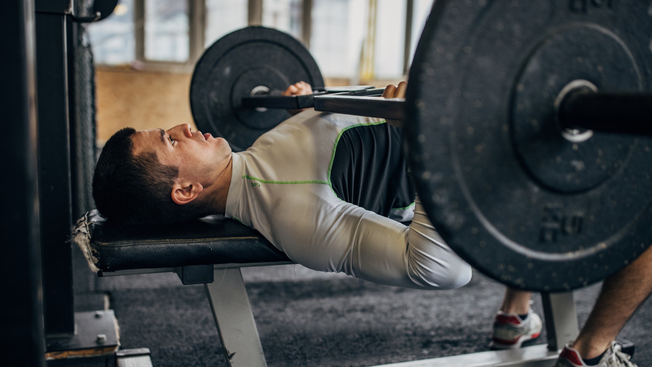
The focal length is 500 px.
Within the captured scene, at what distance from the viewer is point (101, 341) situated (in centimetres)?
147

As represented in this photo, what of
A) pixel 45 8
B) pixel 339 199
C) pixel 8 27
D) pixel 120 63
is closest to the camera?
pixel 8 27

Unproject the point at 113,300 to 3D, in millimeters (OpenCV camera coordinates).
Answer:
(-804, 442, 1908)

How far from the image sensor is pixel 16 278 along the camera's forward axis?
21.1 inches

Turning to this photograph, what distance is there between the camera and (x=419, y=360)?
1.41 metres

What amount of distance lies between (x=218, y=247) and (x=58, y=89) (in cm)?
72

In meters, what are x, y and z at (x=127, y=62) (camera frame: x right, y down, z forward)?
(-2.00, -1.22, 5.06)

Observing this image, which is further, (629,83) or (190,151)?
(190,151)

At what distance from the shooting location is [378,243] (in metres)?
0.91

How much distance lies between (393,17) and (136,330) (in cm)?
510

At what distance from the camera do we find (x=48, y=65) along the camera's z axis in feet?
4.40

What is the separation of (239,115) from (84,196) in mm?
1022

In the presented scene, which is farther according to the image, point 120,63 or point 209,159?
point 120,63

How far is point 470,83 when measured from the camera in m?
0.54

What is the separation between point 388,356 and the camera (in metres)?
1.52

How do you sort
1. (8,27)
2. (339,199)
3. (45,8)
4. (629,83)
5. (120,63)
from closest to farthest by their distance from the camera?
(8,27)
(629,83)
(339,199)
(45,8)
(120,63)

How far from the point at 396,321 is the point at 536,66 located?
53.7 inches

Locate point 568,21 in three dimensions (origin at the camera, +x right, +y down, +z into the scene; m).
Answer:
(0.27, -0.18, 0.56)

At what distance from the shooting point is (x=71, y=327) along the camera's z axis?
58.4 inches

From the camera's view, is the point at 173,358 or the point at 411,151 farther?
the point at 173,358

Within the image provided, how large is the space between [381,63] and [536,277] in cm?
566

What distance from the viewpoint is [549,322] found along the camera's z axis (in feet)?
4.67

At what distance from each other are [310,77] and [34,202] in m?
1.49
